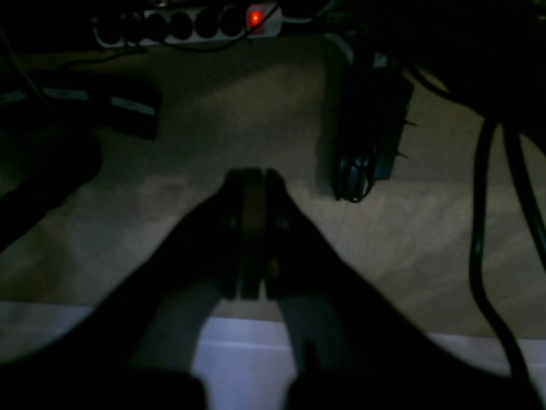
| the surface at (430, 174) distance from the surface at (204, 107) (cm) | 57.2 |
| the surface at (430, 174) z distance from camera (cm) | 80.0 |
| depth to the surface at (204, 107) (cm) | 67.8 |
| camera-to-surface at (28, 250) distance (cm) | 97.2 |
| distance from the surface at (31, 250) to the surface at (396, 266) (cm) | 119.3 |
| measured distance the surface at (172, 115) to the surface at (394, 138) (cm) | 48.9 |
